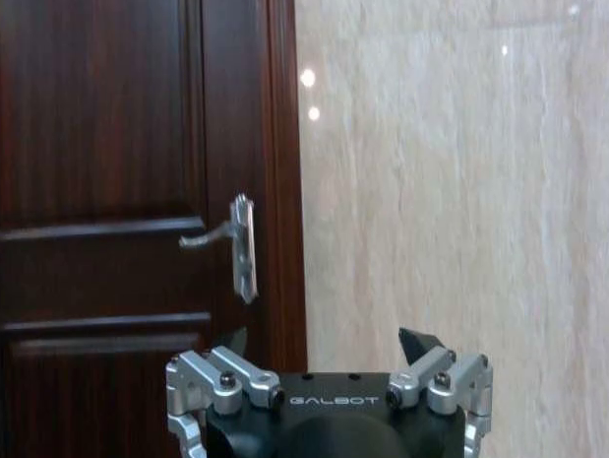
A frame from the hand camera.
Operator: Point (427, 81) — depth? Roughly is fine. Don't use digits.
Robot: forty-nine centimetres
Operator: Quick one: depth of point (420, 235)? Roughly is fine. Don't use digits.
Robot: forty-nine centimetres
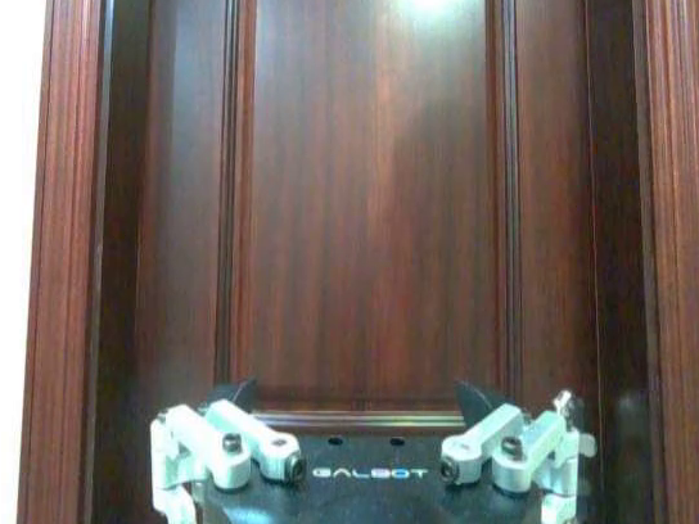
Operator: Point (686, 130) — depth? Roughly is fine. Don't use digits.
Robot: fifty-two centimetres
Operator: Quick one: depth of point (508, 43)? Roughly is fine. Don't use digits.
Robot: sixty-four centimetres
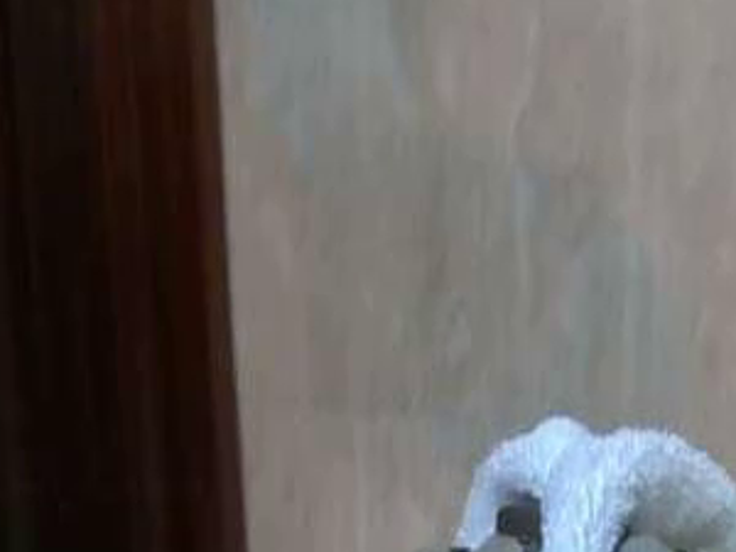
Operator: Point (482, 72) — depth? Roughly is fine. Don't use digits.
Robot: thirty-two centimetres
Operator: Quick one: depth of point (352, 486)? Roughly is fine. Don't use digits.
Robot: thirty-six centimetres
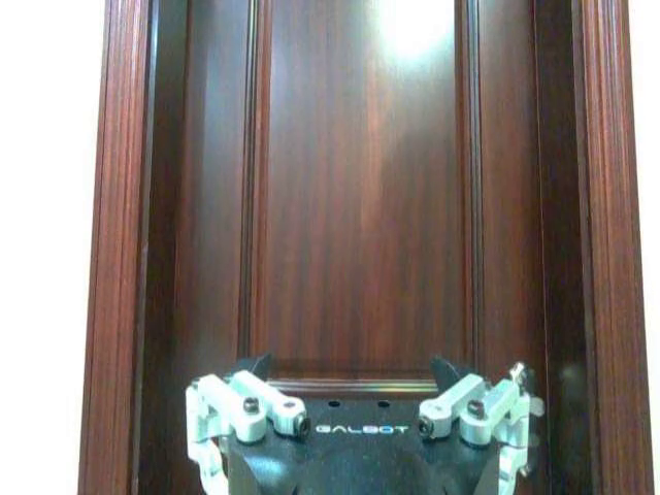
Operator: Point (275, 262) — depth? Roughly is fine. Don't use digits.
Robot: sixty-one centimetres
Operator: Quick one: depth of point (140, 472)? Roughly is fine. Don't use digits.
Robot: forty-nine centimetres
